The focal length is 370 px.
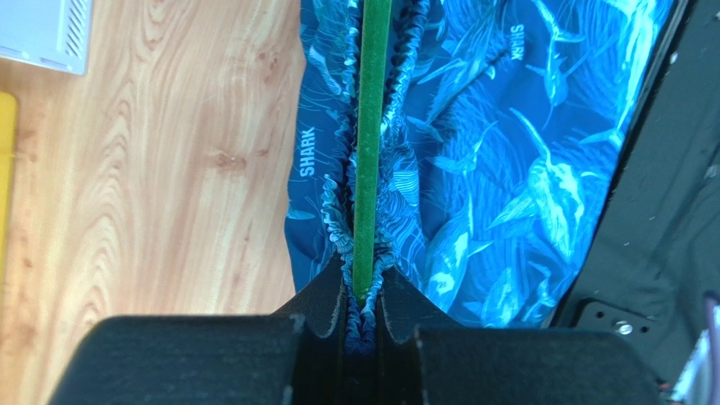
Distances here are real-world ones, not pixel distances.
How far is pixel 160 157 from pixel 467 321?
28.2cm

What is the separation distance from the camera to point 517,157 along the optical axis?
278 mm

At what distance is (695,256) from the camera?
0.990 ft

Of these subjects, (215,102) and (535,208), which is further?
(215,102)

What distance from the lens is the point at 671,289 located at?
12.05 inches

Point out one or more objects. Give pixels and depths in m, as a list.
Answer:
- green bar [369, 143]: 0.086 m

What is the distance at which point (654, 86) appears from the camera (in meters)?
0.291

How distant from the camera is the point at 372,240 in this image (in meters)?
0.095

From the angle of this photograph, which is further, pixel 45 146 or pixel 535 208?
pixel 45 146

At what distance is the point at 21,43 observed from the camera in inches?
9.80

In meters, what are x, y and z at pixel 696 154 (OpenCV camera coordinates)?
(0.269, -0.042, 0.292)

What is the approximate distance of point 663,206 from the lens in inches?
11.79

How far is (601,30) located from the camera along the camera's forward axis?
0.251m

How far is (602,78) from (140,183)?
1.238 ft

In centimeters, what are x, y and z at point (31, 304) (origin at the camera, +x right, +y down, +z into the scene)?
(-30.7, 9.1, 33.2)

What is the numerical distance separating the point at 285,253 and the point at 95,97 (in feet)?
0.682

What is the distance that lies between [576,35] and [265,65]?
235 millimetres

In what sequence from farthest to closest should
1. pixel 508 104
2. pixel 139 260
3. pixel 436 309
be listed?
pixel 139 260, pixel 508 104, pixel 436 309
